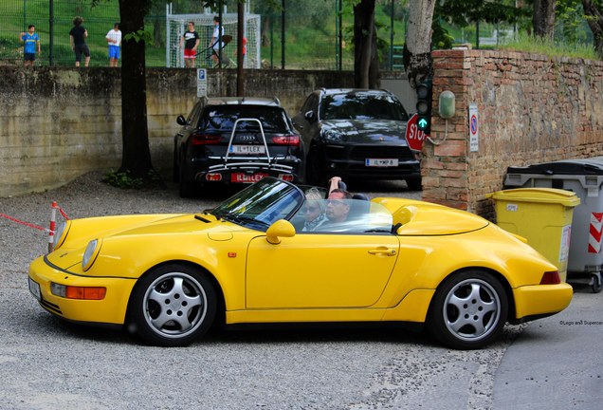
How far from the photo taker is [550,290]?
8352mm

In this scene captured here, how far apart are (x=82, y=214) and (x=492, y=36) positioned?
67.3 feet

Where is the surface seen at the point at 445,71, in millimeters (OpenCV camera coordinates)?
(1654, -1534, 12000)

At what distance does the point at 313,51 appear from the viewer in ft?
79.9

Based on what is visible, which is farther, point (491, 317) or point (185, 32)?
point (185, 32)

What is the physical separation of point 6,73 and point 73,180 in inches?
92.4

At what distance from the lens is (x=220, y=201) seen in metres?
17.6

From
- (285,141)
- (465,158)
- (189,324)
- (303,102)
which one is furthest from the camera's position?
(303,102)

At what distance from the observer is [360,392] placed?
6793 millimetres

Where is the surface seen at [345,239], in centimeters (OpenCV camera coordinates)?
(34, 27, 806)

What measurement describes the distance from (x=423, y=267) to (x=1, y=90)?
11904mm

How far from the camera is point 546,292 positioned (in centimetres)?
834

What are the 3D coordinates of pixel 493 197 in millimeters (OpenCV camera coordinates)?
(2129, -79, 11555)

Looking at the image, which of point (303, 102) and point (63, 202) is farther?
point (303, 102)

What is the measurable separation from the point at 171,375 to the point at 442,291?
2.32 metres

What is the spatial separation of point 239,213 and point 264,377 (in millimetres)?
1807

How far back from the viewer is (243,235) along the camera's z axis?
25.8 feet

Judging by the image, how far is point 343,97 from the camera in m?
20.1

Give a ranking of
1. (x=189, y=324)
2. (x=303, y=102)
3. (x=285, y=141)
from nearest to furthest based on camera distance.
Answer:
(x=189, y=324)
(x=285, y=141)
(x=303, y=102)

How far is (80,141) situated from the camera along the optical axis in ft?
63.4

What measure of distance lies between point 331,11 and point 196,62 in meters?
4.62

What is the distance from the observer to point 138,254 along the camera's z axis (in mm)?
7613
